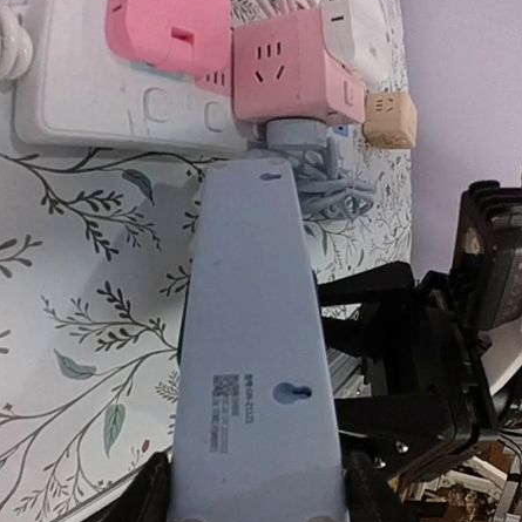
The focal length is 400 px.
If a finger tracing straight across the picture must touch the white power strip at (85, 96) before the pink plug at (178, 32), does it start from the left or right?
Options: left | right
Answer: left
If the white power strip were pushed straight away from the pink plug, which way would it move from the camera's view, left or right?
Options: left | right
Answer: left
